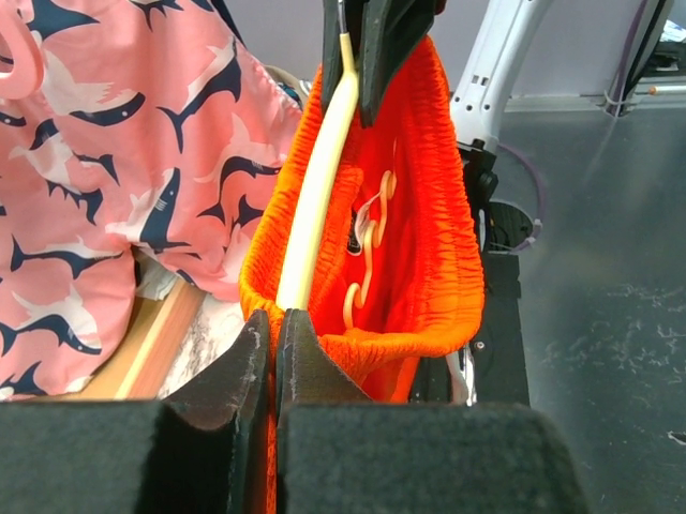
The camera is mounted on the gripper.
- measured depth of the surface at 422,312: 282 mm
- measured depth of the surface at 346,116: 191 mm
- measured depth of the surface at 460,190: 279 mm
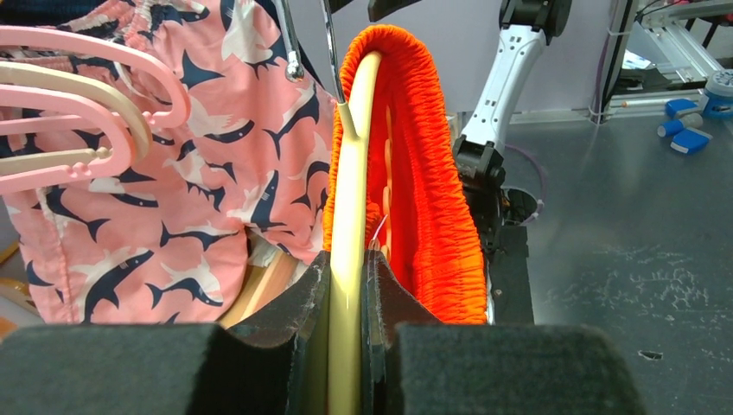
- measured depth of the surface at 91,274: 579 mm
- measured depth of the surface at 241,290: 658 mm
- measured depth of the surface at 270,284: 615 mm
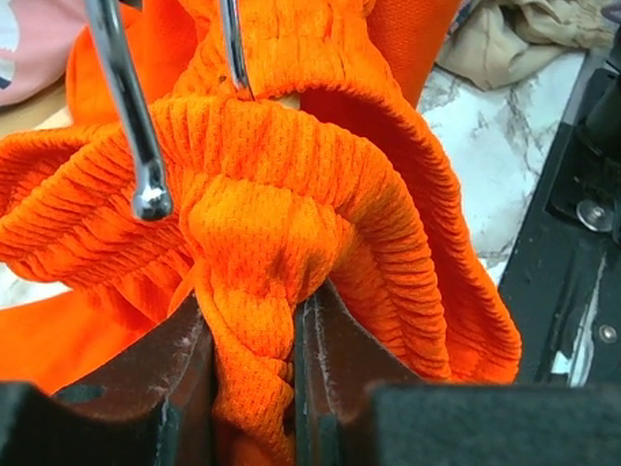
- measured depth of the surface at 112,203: 135 mm
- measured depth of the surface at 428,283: 140 mm
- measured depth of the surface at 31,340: 319 mm
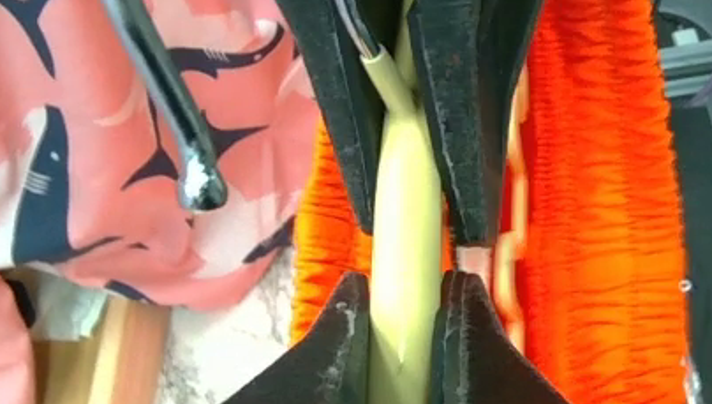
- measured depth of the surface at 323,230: 185 mm
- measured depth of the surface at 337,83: 122 mm
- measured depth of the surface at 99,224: 433 mm
